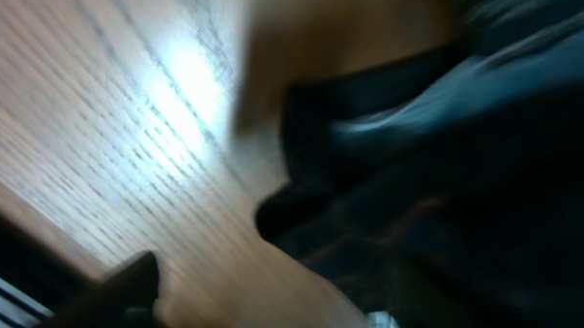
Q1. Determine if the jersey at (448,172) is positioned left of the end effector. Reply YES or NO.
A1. NO

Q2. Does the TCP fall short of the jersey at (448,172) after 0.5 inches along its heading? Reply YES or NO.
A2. YES

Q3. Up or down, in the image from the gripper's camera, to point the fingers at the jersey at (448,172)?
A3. up

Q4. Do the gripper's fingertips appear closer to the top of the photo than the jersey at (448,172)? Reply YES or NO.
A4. NO

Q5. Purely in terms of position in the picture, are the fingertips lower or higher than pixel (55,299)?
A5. higher

